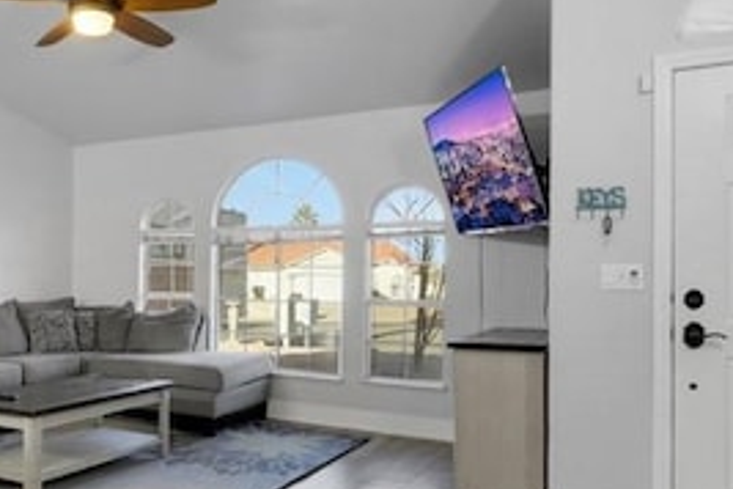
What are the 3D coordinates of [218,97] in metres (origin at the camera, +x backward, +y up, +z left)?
(-5.49, 1.15, 1.19)

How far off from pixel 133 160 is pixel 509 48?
3.39m

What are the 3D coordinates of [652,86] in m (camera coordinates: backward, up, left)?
(-3.51, 0.66, -1.14)

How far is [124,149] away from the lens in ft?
21.0

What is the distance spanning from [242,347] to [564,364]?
3251 mm

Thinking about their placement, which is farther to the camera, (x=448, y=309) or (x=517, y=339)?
(x=448, y=309)

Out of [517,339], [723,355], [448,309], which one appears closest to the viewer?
[723,355]

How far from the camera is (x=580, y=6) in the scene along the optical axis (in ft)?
11.8

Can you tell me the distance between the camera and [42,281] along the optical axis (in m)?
6.15

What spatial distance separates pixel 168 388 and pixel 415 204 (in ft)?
7.79

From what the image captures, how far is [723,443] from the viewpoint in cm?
343

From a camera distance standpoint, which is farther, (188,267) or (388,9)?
(188,267)

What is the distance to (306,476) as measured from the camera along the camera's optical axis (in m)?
4.09

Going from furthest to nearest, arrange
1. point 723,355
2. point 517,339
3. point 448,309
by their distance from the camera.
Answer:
point 448,309 > point 517,339 > point 723,355

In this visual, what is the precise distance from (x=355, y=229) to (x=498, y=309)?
1.20 m

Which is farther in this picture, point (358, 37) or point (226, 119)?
point (226, 119)

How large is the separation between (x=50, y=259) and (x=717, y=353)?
5.22 m

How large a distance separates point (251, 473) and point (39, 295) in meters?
3.29

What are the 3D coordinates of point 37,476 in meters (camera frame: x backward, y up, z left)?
(-3.23, -1.18, 1.65)

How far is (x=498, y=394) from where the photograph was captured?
3907mm

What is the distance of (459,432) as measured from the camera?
3.95 m

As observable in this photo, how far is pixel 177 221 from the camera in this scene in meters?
6.32

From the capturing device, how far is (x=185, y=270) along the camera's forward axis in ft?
20.7
